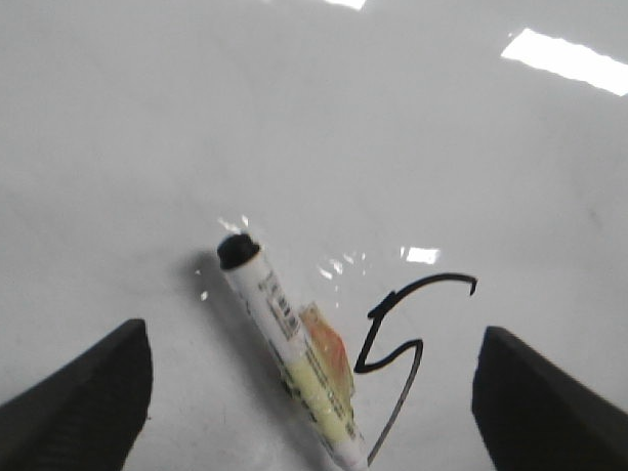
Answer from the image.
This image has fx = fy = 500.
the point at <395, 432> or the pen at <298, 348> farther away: point at <395, 432>
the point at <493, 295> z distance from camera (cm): 27.4
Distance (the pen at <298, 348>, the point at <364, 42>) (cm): 12.8
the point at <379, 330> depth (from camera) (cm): 24.2
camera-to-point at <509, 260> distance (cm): 27.5
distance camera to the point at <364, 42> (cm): 20.9
